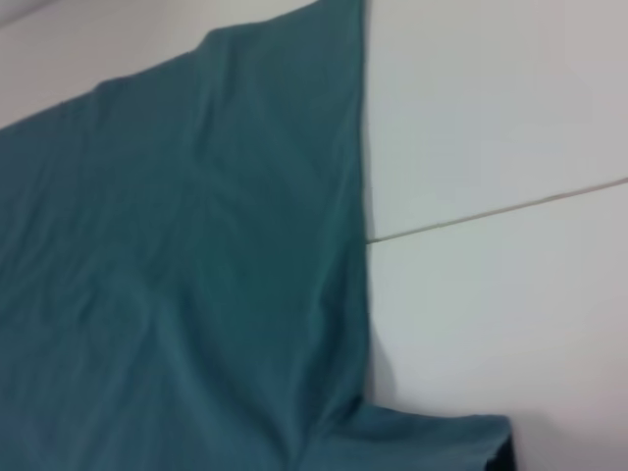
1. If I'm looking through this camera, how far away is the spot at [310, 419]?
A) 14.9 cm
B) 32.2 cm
B
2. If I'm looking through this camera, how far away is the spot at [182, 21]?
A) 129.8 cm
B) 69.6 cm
B
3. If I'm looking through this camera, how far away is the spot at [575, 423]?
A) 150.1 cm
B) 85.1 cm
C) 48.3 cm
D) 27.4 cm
D
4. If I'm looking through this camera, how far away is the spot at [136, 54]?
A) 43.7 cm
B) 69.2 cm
B
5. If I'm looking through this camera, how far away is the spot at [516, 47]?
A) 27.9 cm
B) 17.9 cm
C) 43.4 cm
C
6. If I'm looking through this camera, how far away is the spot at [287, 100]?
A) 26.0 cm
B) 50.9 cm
B
